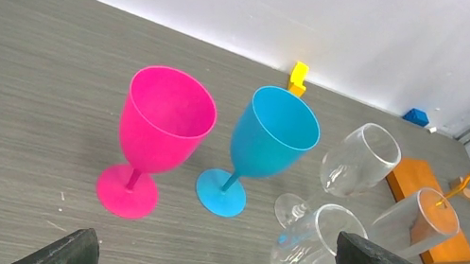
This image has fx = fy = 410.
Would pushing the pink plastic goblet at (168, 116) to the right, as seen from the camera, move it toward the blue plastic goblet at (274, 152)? yes
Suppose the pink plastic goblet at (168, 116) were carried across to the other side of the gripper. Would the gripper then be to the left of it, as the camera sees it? yes
